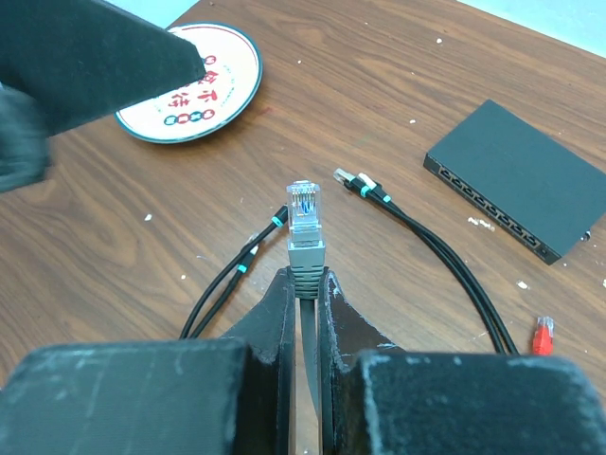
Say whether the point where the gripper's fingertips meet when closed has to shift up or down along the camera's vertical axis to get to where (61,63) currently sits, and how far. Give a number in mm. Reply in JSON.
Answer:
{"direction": "up", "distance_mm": 79}

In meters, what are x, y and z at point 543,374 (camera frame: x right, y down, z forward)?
(0.021, 0.013, 0.033)

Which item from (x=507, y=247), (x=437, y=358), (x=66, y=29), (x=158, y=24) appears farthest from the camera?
(x=158, y=24)

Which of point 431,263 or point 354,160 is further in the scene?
point 354,160

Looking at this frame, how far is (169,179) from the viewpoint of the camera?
437 mm

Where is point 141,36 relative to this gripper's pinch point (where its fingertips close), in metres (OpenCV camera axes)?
(-0.057, -0.086, -0.022)

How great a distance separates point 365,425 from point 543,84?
1.695 ft

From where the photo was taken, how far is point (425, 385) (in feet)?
0.105

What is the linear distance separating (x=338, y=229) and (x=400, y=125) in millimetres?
149

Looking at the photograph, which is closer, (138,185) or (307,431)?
(307,431)

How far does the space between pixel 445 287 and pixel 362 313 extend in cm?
8.3

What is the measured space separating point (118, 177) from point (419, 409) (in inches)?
19.21

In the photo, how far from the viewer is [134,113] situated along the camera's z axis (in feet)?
1.537

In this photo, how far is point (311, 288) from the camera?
0.454 feet

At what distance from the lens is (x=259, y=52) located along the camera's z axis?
0.472m

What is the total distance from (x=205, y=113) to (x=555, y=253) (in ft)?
1.347

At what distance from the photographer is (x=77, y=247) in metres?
0.415

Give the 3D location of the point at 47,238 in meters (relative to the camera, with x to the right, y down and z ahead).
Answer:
(-0.303, 0.006, 0.425)

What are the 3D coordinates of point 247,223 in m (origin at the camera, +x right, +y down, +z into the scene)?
(-0.068, -0.011, 0.403)

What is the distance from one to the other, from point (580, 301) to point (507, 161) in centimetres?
14.7

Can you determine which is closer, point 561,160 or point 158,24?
point 561,160

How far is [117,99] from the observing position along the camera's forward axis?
0.138m

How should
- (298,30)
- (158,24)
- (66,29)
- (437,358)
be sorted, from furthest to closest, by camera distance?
(158,24), (298,30), (66,29), (437,358)

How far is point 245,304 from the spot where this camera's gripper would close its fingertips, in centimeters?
23.3

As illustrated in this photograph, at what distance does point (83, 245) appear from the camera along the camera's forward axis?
0.415 m

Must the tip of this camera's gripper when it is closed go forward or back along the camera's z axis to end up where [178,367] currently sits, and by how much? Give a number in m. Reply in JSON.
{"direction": "back", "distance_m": 0.116}

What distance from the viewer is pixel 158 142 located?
0.436 m
